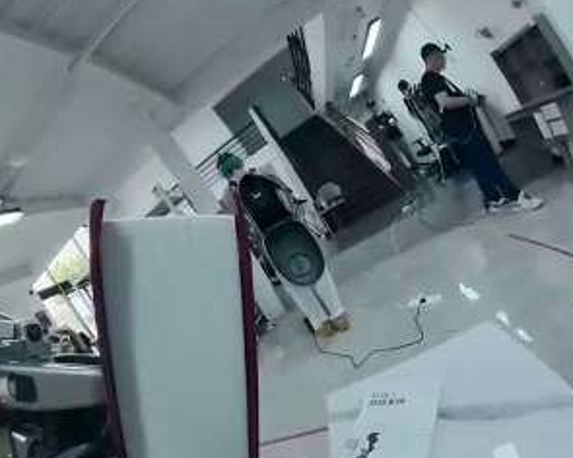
Point [416, 278] is at a depth of 2.4m.
The distance between the lens and point [204, 206] is 3.5m.
Depth comparison of point [455, 325] and point [8, 249]: the farther is point [8, 249].
Between point [109, 173] and point [395, 185], the lens is nearest to point [109, 173].
In this image, the depth of point [439, 278] is roughly 2.2m.
The segment joining point [416, 278] and point [455, 325] has a length of 0.9m.
Between point [204, 206] and point [8, 249], the distance is 3.0m.
